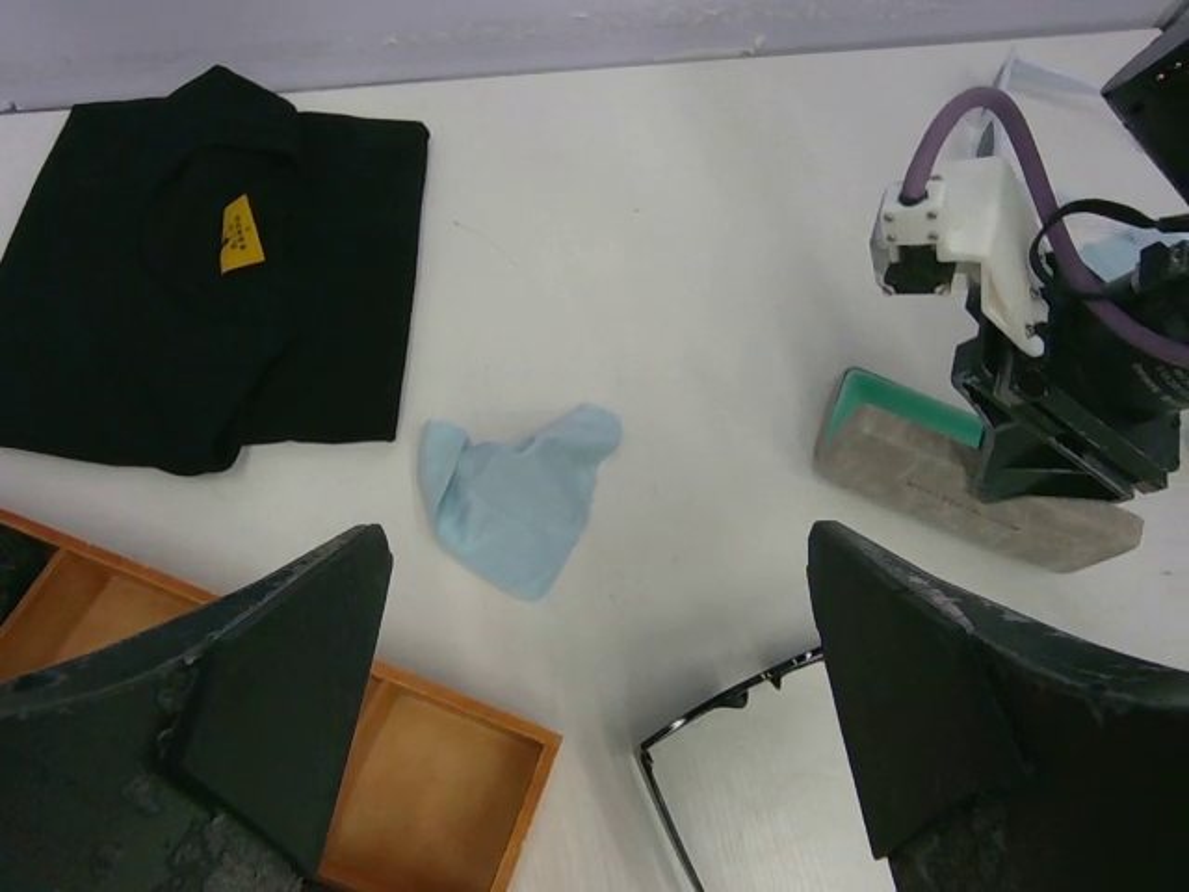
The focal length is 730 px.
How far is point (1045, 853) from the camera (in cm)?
7.1
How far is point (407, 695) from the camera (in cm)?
37.4
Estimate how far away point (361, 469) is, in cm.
42.7
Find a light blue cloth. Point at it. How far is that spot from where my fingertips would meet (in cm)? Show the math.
Where the fingertips would meet: at (594, 538), depth ≈ 14.9 cm
Light blue cloth: at (506, 502), depth ≈ 41.5 cm
Ahead = object depth − fingertip depth = 41.5 − 14.9 = 26.6 cm
Right of the fingertips ≈ -5.4 cm
Down from the fingertips ≈ 1.4 cm
Straight-line distance = √(ahead² + right² + down²) = √(26.6² + (-5.4)² + 1.4²) = 27.2 cm
